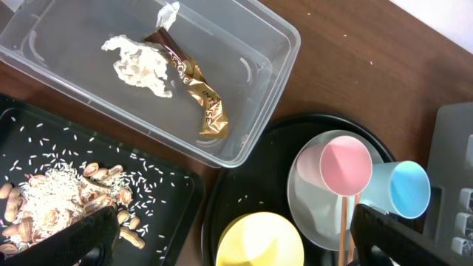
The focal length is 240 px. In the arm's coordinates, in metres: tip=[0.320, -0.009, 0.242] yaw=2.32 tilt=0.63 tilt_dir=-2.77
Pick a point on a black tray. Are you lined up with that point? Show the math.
Black tray: at (171, 220)
Going straight down, the gripper lands at: (188, 178)
Offset right in the image ≈ -0.021 m
Offset up in the image ≈ -0.056 m
Image right, in the arm's axes = (cos(yaw), sin(yaw)) = (cos(2.32), sin(2.32)) = (-0.681, 0.732)
Image up, in the arm's axes = (-sin(yaw), cos(yaw)) = (-0.732, -0.681)
Move = offset right × image right + offset up × image up = -0.021 × (-0.681, 0.732) + (-0.056) × (-0.732, -0.681) = (0.055, 0.023) m
Goal = tip + move = (0.320, -0.009) + (0.055, 0.023) = (0.375, 0.014) m
Distance to move = √(0.055² + 0.023²) = 0.060 m
Lined up (within 0.02 m)? 0.060 ≥ 0.02, so no
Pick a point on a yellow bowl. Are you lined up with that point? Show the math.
Yellow bowl: at (260, 242)
Going straight down, the gripper lands at: (188, 178)
Offset right in the image ≈ 0.106 m
Offset up in the image ≈ -0.093 m
Image right, in the arm's axes = (cos(yaw), sin(yaw)) = (cos(2.32), sin(2.32)) = (-0.681, 0.732)
Image up, in the arm's axes = (-sin(yaw), cos(yaw)) = (-0.732, -0.681)
Move = offset right × image right + offset up × image up = 0.106 × (-0.681, 0.732) + (-0.093) × (-0.732, -0.681) = (-0.004, 0.141) m
Goal = tip + move = (0.320, -0.009) + (-0.004, 0.141) = (0.316, 0.132) m
Distance to move = √((-0.004)² + 0.141²) = 0.141 m
Lined up (within 0.02 m)? 0.141 ≥ 0.02, so no
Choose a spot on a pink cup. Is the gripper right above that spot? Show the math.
Pink cup: at (334, 166)
Going straight down, the gripper lands at: (188, 178)
Offset right in the image ≈ 0.186 m
Offset up in the image ≈ 0.019 m
Image right, in the arm's axes = (cos(yaw), sin(yaw)) = (cos(2.32), sin(2.32)) = (-0.681, 0.732)
Image up, in the arm's axes = (-sin(yaw), cos(yaw)) = (-0.732, -0.681)
Move = offset right × image right + offset up × image up = 0.186 × (-0.681, 0.732) + 0.019 × (-0.732, -0.681) = (-0.141, 0.123) m
Goal = tip + move = (0.320, -0.009) + (-0.141, 0.123) = (0.179, 0.114) m
Distance to move = √((-0.141)² + 0.123²) = 0.187 m
Lined up (within 0.02 m)? 0.187 ≥ 0.02, so no
